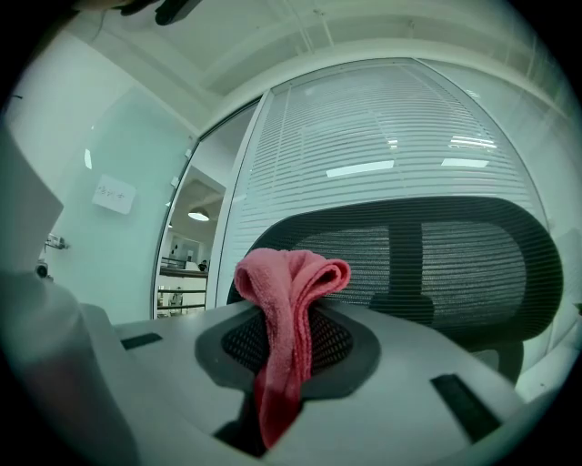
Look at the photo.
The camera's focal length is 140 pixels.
Prompt: How far is point (397, 238) from where the picture was taken? I need it in centimetres. A rough figure will do. Just the number.
Response: 12

Prompt: How far is point (256, 283) from where the picture was taken? I need it in centimetres. A rough figure will do. Just the number.
Response: 7

Prompt: How far is point (384, 251) from where the picture was taken? I need it in centimetres. A rough figure will do. Just the number.
Response: 12

Prompt: How far is point (346, 255) from where the picture was taken? I need it in centimetres. A rough figure will do. Just the number.
Response: 13

